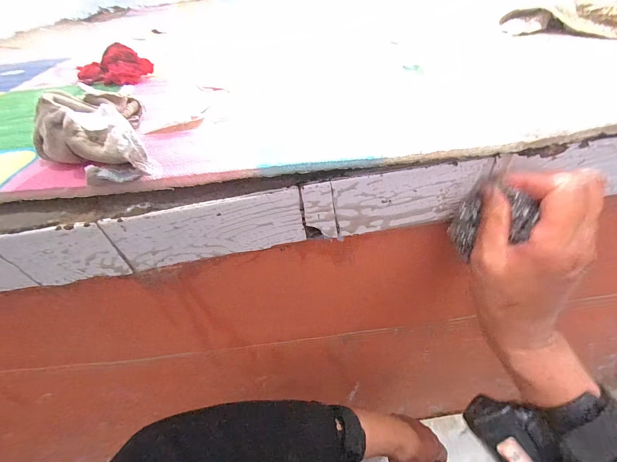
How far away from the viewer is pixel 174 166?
222 mm

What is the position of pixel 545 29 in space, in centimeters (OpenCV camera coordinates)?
(34.5, -29.4, 43.0)

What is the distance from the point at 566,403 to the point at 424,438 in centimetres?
19.6

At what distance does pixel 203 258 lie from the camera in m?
0.26

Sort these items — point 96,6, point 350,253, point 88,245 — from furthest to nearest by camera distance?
1. point 96,6
2. point 350,253
3. point 88,245

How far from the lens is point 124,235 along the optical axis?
0.23 meters

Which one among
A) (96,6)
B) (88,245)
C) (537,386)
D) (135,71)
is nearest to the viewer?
(537,386)

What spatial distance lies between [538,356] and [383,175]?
0.570ft

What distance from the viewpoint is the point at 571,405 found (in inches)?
7.95

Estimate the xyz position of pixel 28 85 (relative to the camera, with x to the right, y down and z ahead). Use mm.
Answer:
(-409, -213, 431)

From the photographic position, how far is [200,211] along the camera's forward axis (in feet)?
0.73

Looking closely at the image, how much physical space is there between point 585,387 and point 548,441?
0.05 metres

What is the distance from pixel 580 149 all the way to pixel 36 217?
1.386ft

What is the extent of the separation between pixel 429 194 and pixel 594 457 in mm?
199

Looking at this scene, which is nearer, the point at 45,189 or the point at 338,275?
the point at 45,189

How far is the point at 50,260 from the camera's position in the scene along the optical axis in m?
0.23

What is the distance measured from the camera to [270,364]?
42.3 cm

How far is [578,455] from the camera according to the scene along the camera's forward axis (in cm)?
18.8

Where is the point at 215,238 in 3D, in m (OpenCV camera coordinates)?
(-0.078, 0.007, 0.246)

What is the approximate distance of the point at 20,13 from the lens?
0.99 meters

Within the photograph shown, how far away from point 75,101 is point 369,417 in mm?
417

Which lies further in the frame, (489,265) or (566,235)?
(489,265)

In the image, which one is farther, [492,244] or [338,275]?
[338,275]
